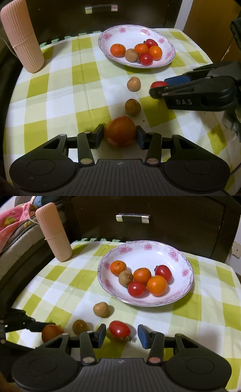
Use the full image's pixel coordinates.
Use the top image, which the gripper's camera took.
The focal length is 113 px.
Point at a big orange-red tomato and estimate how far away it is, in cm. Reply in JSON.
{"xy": [120, 133], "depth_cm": 12.4}
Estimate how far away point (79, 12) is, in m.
0.23
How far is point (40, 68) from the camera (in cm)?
21.2
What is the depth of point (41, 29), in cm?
22.6
